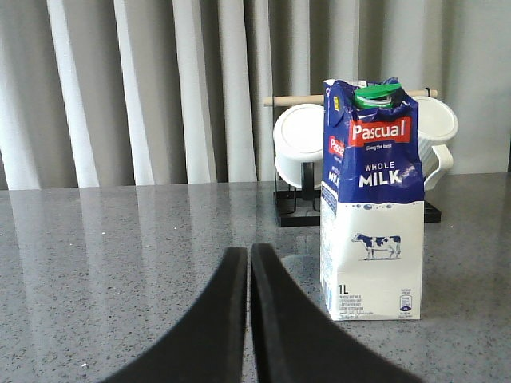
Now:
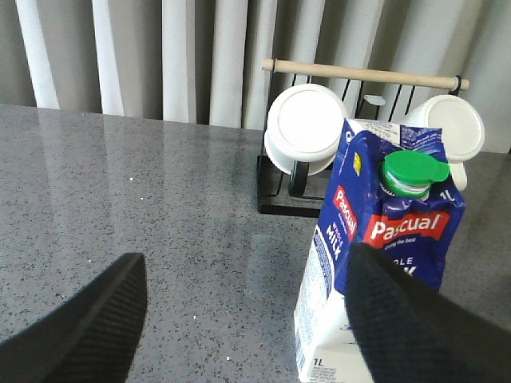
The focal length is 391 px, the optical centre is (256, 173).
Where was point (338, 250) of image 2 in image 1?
[338, 180]
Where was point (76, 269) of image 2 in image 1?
[124, 273]
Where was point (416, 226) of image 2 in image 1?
[388, 133]
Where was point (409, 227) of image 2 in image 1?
[383, 134]
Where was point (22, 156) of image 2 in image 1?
[71, 215]
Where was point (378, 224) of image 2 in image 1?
[356, 127]
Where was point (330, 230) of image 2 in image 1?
[330, 174]
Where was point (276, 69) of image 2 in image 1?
[276, 104]
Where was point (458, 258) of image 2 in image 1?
[470, 237]
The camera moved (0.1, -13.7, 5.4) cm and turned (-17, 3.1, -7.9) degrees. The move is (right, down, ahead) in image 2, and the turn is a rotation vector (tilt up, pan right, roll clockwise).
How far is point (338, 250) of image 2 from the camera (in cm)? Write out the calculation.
Same point in image 1: (338, 180)
Lens distortion: small
Without the rotation = (338, 180) rotated by (17, -3.1, 7.9) degrees = (325, 72)
Parallax in y = 72 − 250 = -178 px
Pixels from centre = 72 − 173 = -101 px
Depth = (focal length × move down − pixels from centre × move ahead) / parallax = (391 × (-13.7) − (-101) × 5.4) / (-178) = (-5356.7 − (-545.4)) / (-178) = -4811.3 / (-178) = 27.0 cm
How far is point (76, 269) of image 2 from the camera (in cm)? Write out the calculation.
Same point in image 1: (124, 273)
Lens distortion: small
Without the rotation = (124, 273) rotated by (17, -3.1, 7.9) degrees = (99, 136)
Parallax in y = 136 − 269 = -133 px
Pixels from centre = 136 − 173 = -37 px
Depth = (focal length × move down − pixels from centre × move ahead) / parallax = (391 × (-13.7) − (-37) × 5.4) / (-133) = (-5356.7 − (-199.8)) / (-133) = -5156.9 / (-133) = 38.8 cm
